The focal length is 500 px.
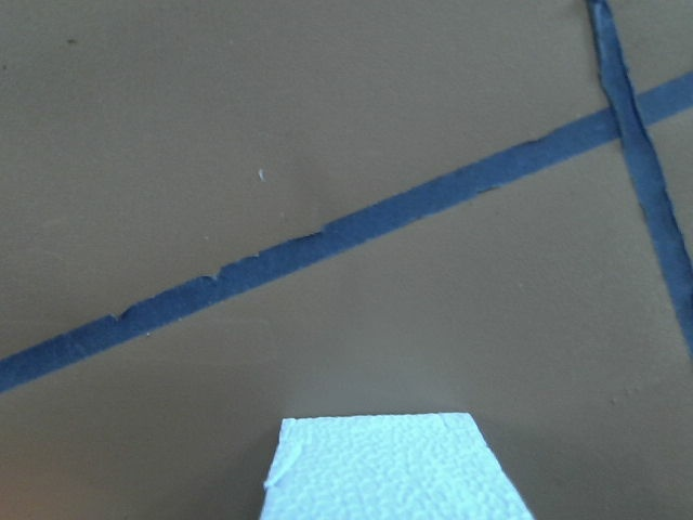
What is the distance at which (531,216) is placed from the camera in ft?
0.504

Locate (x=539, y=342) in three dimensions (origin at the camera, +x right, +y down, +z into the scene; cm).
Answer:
(6.1, 2.5, 15.9)

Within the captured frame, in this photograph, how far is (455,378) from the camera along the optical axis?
0.159 meters

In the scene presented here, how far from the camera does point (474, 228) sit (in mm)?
154

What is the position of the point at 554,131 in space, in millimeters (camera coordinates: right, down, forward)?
(62, -39, 150)

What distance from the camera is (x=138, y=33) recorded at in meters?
0.144

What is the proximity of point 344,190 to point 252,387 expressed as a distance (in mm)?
68

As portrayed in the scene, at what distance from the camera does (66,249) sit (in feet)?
0.497

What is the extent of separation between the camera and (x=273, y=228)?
0.152 meters

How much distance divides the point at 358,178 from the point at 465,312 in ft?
0.174

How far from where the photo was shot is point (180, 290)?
0.154 m

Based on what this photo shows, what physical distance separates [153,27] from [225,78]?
0.081 ft

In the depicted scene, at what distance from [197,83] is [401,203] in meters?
0.069

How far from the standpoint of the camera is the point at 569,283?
15.6 centimetres

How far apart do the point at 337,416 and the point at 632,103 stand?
13.1cm

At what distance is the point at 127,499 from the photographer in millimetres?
162

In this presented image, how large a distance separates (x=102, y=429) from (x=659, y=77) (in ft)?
0.663

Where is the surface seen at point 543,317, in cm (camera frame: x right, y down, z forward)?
(6.1, 1.7, 15.8)
